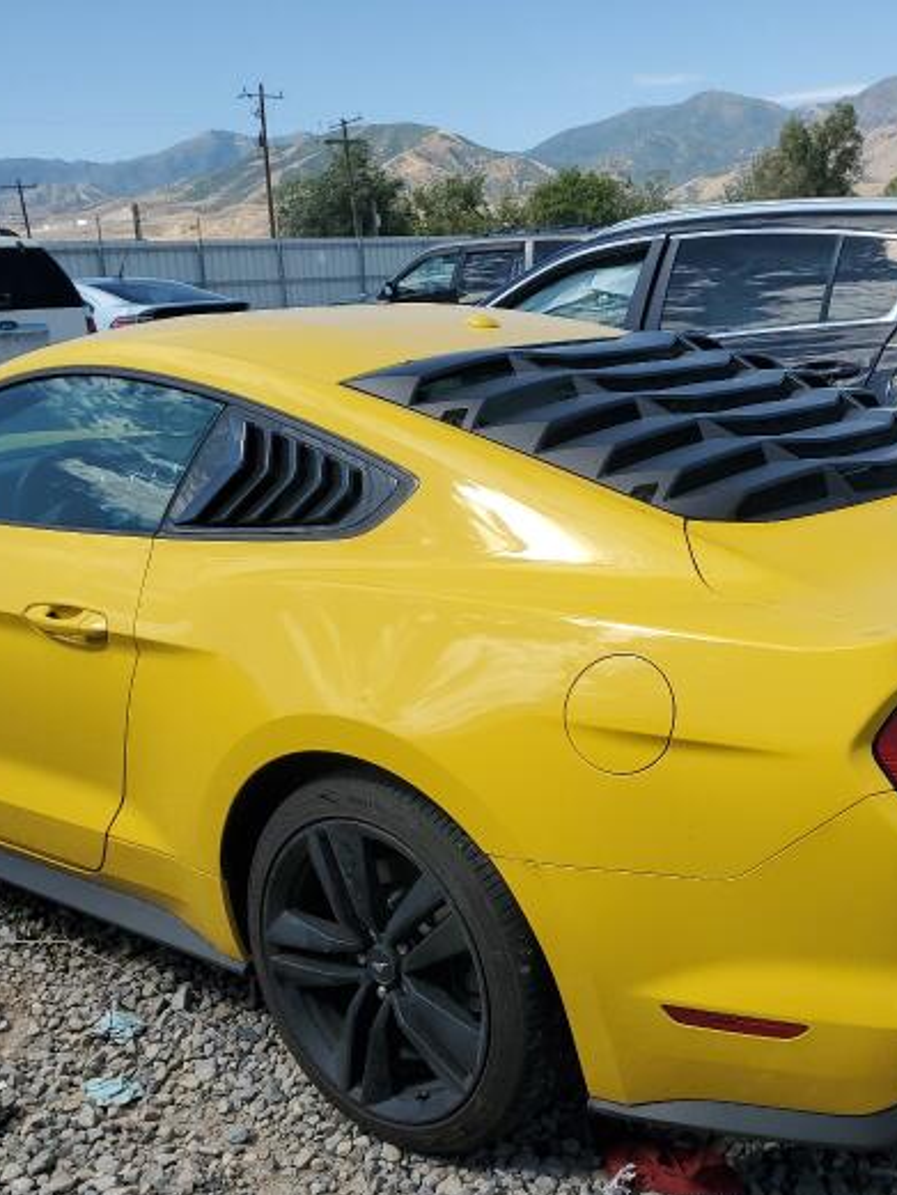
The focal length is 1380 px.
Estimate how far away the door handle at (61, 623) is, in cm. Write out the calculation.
Endpoints: (23, 615), (109, 634)
Real size: about 17.5 cm
Size in pixels = sqrt((109 - 23)^2 + (634 - 615)^2) = 88 px
Depth = focal length * real size / size in pixels = 1380 * 17.5 / 88 = 274.4 cm
